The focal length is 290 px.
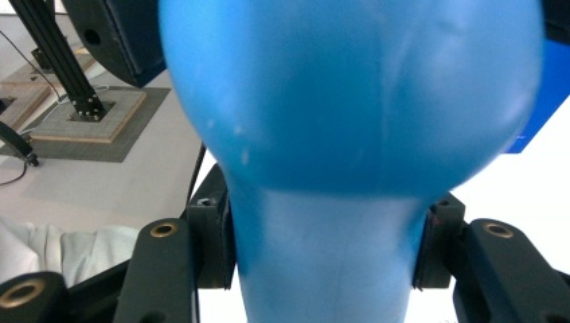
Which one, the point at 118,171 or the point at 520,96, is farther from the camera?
the point at 118,171

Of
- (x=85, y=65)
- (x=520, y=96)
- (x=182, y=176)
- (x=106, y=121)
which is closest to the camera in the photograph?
(x=520, y=96)

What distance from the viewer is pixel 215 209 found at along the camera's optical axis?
74mm

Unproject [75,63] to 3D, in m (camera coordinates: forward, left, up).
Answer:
(1.329, 0.956, 0.445)

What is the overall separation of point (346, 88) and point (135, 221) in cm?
118.2

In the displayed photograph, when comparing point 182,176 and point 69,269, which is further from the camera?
point 182,176

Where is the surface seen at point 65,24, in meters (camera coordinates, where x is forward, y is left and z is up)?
(2.422, 1.833, 1.137)

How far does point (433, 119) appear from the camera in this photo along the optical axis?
42 millimetres

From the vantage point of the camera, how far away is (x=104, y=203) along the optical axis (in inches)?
44.05

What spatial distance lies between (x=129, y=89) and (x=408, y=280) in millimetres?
1891

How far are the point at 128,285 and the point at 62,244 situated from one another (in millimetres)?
427

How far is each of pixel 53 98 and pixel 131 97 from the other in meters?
0.437

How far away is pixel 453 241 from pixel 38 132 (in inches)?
71.45

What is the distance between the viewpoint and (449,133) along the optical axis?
43 mm

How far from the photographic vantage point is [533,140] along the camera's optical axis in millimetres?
370

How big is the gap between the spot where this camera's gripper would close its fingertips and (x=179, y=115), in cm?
152.1

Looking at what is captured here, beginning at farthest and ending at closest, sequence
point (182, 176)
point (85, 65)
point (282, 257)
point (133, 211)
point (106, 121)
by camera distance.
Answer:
1. point (85, 65)
2. point (106, 121)
3. point (182, 176)
4. point (133, 211)
5. point (282, 257)

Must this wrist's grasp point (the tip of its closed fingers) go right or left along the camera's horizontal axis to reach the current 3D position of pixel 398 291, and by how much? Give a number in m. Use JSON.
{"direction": "right", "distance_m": 0.022}

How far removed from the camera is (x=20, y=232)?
370 millimetres

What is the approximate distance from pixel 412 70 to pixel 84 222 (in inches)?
51.00

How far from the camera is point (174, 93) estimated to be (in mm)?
1661

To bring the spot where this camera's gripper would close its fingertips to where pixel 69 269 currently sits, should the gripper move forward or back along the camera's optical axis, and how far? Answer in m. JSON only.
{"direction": "forward", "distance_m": 0.245}

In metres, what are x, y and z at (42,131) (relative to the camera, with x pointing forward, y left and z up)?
(1.403, 1.173, 0.144)

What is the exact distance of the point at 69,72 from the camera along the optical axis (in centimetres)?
130.8

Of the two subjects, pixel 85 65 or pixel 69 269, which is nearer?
pixel 69 269

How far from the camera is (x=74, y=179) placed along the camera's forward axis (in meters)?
1.209

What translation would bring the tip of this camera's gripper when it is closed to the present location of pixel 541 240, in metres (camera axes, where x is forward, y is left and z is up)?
(0.160, -0.231, -0.068)
